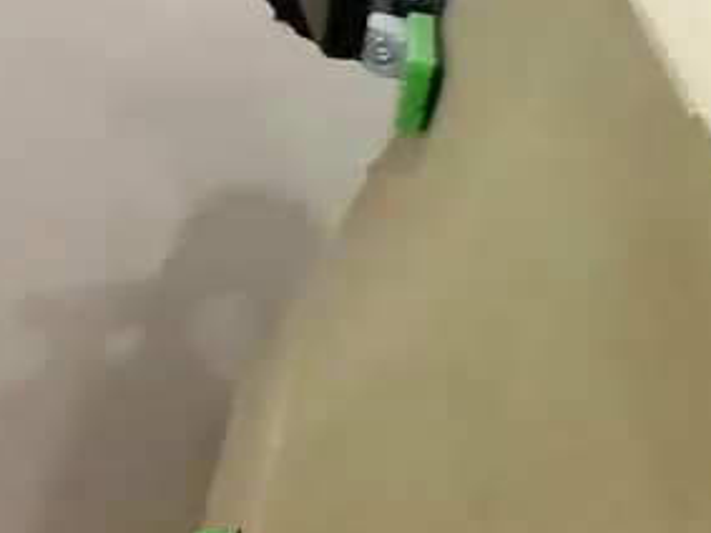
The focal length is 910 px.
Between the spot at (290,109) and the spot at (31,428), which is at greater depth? The spot at (290,109)
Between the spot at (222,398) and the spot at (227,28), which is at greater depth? The spot at (227,28)
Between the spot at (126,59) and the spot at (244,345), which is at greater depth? The spot at (126,59)
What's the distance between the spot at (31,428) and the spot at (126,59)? 10.7 inches
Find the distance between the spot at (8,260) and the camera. 14.8 inches
